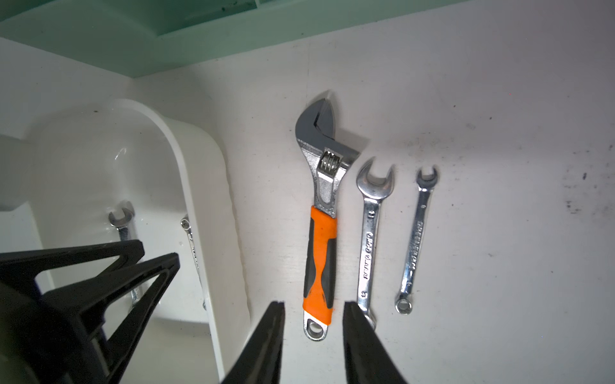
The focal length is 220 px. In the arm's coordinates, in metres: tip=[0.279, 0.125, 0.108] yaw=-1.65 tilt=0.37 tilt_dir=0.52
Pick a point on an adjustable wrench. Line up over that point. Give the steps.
Adjustable wrench: at (330, 157)
Where the gripper would land: (331, 238)
Gap right in the image ≈ -0.003 m
Gap up in the image ≈ 0.062 m
Image right, in the arm's axes = (cos(yaw), sin(yaw)) = (cos(-1.65), sin(-1.65)) = (-0.079, -0.997)
Image up, in the arm's axes = (-sin(yaw), cos(yaw)) = (0.997, -0.079)
Move = gap right × image right + gap up × image up = -0.003 × (-0.079, -0.997) + 0.062 × (0.997, -0.079) = (0.062, -0.002) m
Goal = tip + move = (0.279, 0.125) + (0.062, -0.002) = (0.341, 0.123) m
Length of the move = √(0.062² + (-0.002)²) = 0.062 m
Lined up to begin with (within 0.02 m)? 0.062 ≥ 0.02, so no
